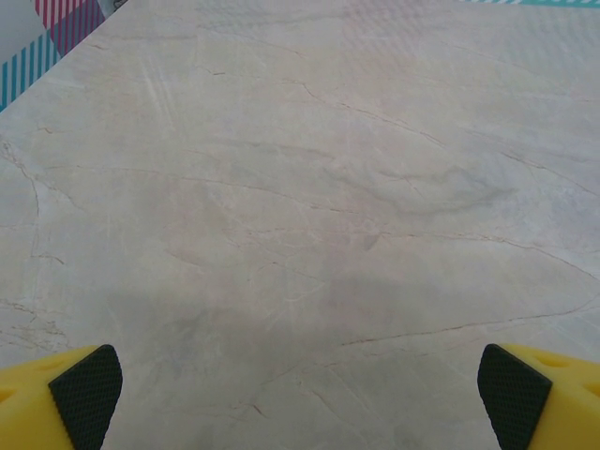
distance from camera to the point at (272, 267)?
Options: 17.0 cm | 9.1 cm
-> 17.0 cm
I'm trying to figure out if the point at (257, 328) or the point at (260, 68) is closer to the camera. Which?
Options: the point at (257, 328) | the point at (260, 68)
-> the point at (257, 328)
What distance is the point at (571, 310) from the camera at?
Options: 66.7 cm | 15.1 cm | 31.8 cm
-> 15.1 cm
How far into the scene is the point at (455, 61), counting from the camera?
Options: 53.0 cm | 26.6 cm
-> 26.6 cm
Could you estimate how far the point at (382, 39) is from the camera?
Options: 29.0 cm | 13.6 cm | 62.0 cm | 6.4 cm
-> 29.0 cm
